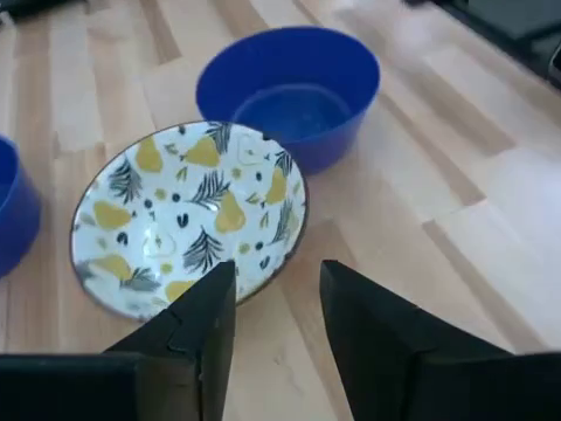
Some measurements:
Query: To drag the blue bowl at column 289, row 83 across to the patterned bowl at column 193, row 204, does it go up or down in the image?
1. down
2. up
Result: 1
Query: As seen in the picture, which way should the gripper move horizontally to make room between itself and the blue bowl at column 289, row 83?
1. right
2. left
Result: 2
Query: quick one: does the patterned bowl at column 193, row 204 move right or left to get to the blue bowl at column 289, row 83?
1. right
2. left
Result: 1
